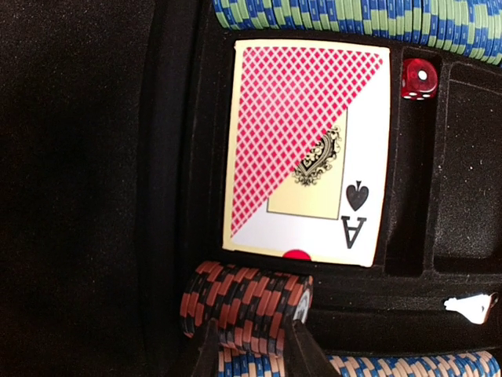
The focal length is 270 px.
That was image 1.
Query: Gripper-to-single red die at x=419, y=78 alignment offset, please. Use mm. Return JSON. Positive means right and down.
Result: {"right_mm": 73, "down_mm": -93}
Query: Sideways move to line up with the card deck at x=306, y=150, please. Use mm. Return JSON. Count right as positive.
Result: {"right_mm": 21}
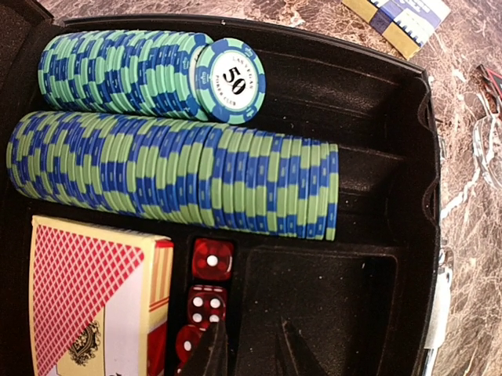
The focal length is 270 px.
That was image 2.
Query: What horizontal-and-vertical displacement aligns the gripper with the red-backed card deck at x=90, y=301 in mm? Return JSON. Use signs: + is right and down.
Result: {"right_mm": -60, "down_mm": -14}
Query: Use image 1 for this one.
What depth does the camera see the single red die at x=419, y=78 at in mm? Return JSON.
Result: {"estimate_mm": 92}
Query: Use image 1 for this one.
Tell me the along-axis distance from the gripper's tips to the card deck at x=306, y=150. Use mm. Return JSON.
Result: {"estimate_mm": 36}
